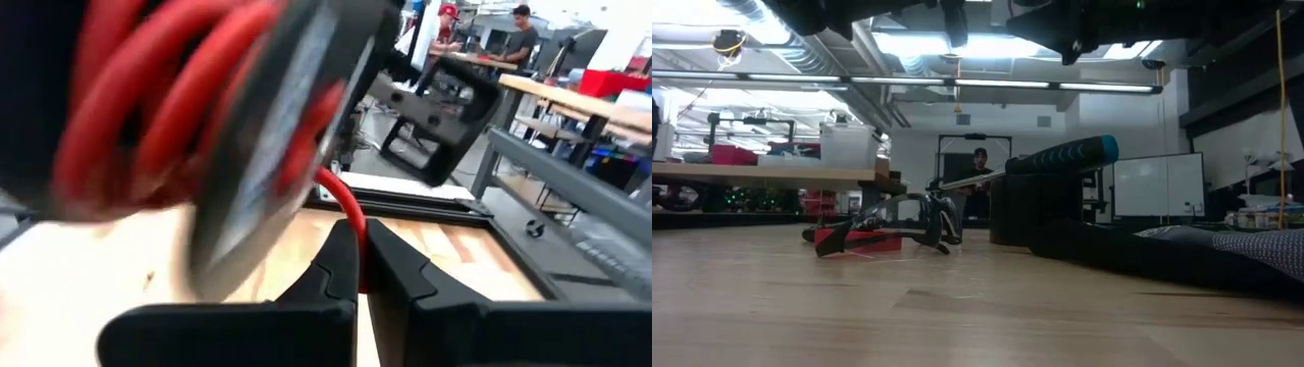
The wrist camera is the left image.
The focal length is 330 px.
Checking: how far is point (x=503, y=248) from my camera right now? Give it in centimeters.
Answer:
It's about 58.3 cm away.
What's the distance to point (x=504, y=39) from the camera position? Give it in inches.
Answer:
It's roughly 175.2 in from the lens.
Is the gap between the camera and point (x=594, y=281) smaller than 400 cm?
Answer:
Yes.
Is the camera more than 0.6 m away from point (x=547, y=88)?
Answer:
Yes.
